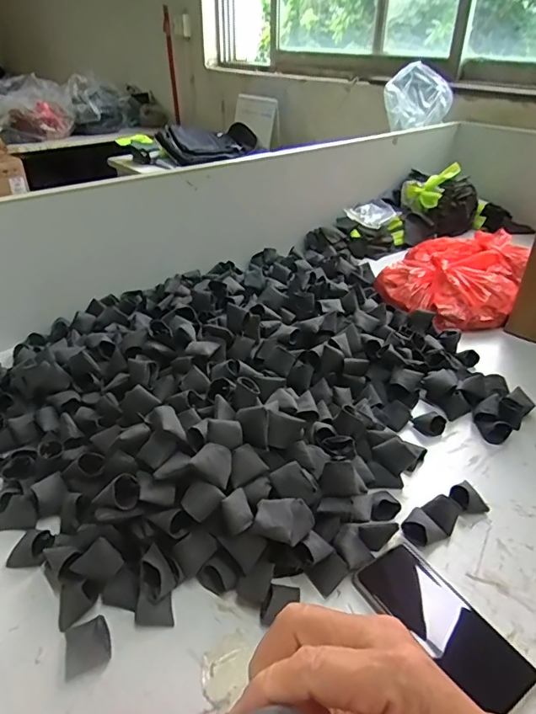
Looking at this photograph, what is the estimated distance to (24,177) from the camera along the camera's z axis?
211.3 centimetres

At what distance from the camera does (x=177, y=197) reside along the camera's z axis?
3.321 ft

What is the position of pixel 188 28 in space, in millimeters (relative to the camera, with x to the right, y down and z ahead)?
(-370, -1527, 2266)

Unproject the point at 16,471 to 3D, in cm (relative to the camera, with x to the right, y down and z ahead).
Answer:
(-30.1, 13.7, 58.3)

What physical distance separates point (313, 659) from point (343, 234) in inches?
42.36

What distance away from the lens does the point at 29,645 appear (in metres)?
0.445

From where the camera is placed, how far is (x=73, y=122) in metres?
2.426

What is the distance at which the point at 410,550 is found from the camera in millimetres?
526

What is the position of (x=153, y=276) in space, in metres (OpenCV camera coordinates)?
(-0.285, -0.201, 1.219)

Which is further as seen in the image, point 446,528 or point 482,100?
point 482,100

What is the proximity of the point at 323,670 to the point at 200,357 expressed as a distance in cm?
49.7

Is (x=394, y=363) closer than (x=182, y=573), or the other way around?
(x=182, y=573)

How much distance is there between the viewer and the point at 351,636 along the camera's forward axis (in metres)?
0.209

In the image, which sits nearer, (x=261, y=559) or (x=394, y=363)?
(x=261, y=559)

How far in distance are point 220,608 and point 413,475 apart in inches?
11.27

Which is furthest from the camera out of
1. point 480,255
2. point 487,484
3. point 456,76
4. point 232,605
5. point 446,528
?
point 456,76

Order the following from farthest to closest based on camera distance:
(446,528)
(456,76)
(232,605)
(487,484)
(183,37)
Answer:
(183,37) → (456,76) → (487,484) → (446,528) → (232,605)

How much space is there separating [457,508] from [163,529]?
1.066 feet

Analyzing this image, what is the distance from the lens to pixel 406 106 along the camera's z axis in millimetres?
1343

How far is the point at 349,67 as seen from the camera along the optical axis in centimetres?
179.2

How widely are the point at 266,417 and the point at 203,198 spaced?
0.624 meters

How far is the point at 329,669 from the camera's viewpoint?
18.9 cm

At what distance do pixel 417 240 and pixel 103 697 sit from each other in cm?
116.5
